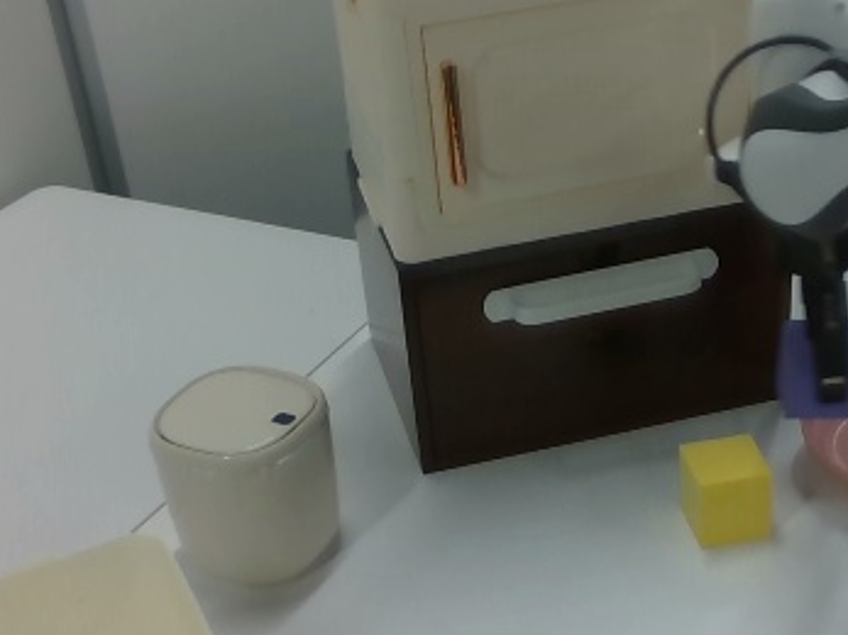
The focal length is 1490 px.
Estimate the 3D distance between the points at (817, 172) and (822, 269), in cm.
20.9
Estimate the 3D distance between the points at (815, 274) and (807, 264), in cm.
1.0
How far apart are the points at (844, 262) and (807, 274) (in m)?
0.029
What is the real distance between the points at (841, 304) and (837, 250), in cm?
4.6
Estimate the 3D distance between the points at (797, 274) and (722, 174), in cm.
9.7
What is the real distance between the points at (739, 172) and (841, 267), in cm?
10.5
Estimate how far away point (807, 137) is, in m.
0.919
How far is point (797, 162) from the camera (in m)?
0.928
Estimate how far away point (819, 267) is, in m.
1.118
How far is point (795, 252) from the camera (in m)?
1.120
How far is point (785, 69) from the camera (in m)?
1.024
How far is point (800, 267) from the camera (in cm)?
112.6
